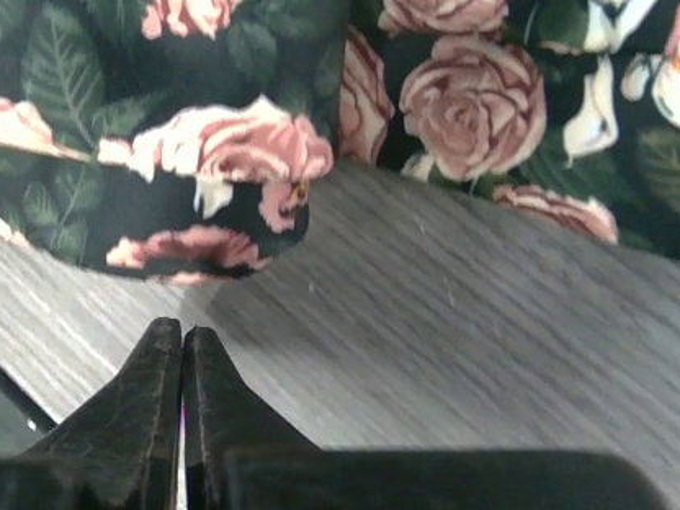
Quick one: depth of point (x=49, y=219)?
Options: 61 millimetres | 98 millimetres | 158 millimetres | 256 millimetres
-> 98 millimetres
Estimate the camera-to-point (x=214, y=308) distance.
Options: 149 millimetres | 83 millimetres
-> 149 millimetres
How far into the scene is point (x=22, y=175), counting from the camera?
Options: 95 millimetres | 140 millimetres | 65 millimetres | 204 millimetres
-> 95 millimetres
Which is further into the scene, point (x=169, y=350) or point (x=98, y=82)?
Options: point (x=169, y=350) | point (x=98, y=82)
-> point (x=169, y=350)
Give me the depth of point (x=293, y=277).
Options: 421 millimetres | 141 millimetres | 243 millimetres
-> 141 millimetres
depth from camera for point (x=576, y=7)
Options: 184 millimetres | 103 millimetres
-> 103 millimetres
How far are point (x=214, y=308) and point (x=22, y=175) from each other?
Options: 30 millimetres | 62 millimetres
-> 62 millimetres
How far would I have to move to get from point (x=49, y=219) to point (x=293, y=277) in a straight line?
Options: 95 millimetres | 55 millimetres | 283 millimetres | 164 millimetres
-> 55 millimetres
